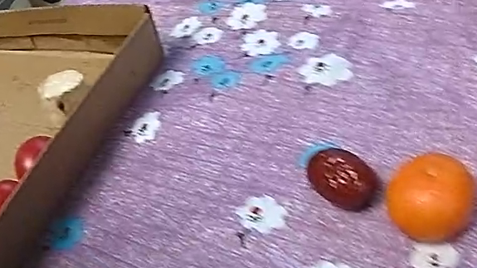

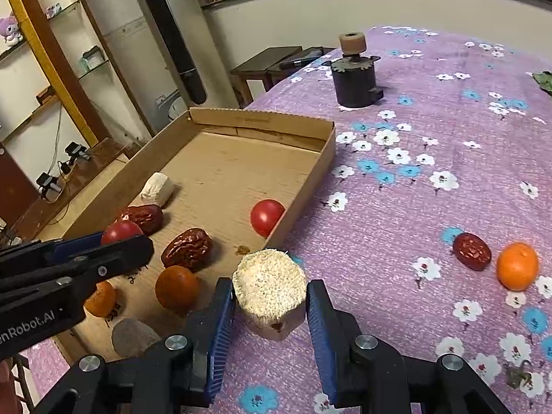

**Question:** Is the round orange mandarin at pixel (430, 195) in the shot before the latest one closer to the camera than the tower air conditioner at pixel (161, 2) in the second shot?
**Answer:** Yep

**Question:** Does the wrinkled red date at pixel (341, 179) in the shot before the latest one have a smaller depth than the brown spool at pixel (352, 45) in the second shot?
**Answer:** Yep

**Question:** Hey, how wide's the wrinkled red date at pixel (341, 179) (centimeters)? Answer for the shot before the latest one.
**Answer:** 2.2 cm

